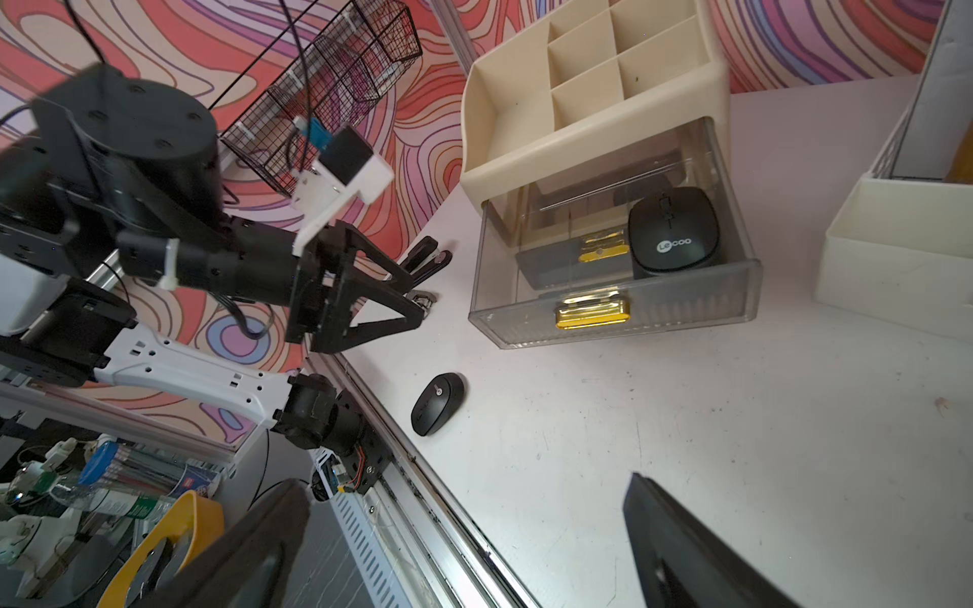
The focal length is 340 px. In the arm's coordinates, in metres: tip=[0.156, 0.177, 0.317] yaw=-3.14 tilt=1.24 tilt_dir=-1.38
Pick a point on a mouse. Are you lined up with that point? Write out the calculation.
Mouse: pixel (441, 400)
Going straight down, the gripper lands at: (645, 588)
Gap right in the image ≈ -0.212 m
Gap up in the image ≈ 0.205 m
Image right, in the arm's axes = (cos(yaw), sin(yaw)) = (cos(-3.14), sin(-3.14)) = (-1.000, -0.002)
Image up, in the arm's axes = (-sin(yaw), cos(yaw)) = (0.002, -1.000)
Move = gap right × image right + gap up × image up = -0.212 × (-1.000, -0.002) + 0.205 × (0.002, -1.000) = (0.212, -0.205) m
New position = tip + move = (0.156, 0.177) + (0.212, -0.205) = (0.368, -0.028) m
Distance to move = √(0.212² + (-0.205)²) = 0.295 m
Lined up (within 0.02 m)? 0.295 ≥ 0.02, so no
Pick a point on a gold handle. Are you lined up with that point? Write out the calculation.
Gold handle: pixel (599, 313)
Going straight down, the gripper lands at: (645, 588)
Gap right in the image ≈ 0.038 m (as if seen from straight overhead; perspective puts the point's pixel left of the landing spot)
Gap up in the image ≈ 0.134 m
Image right, in the arm's axes = (cos(yaw), sin(yaw)) = (cos(-3.14), sin(-3.14)) = (-1.000, -0.002)
Image up, in the arm's axes = (-sin(yaw), cos(yaw)) = (0.002, -1.000)
Move = gap right × image right + gap up × image up = 0.038 × (-1.000, -0.002) + 0.134 × (0.002, -1.000) = (-0.038, -0.134) m
New position = tip + move = (0.156, 0.177) + (-0.038, -0.134) = (0.118, 0.043) m
Distance to move = √((-0.038)² + (-0.134)²) = 0.139 m
Lined up (within 0.02 m)? 0.139 ≥ 0.02, so no
